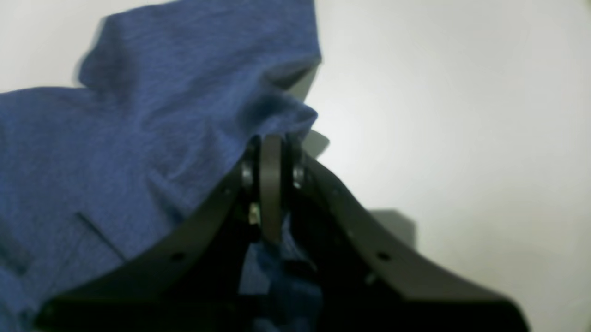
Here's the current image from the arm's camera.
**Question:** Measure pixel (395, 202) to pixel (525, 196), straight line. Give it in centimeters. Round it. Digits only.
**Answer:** 7

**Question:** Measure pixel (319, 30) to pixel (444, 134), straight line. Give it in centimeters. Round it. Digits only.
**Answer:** 10

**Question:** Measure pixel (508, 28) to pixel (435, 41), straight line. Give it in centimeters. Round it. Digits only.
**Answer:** 4

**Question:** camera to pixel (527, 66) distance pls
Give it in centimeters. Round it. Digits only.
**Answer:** 14

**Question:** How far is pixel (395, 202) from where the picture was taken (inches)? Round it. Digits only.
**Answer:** 6

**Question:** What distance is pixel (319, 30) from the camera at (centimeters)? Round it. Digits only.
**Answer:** 17

